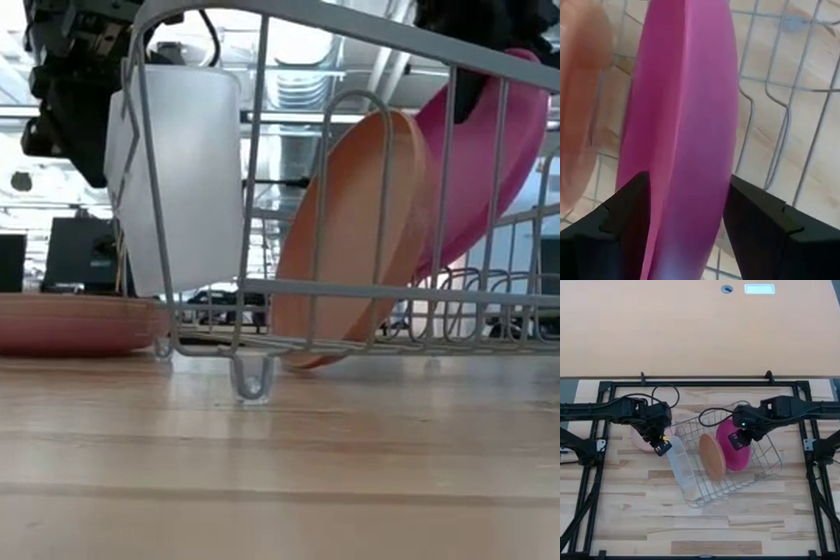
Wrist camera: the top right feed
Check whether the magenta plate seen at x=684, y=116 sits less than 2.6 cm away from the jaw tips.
No
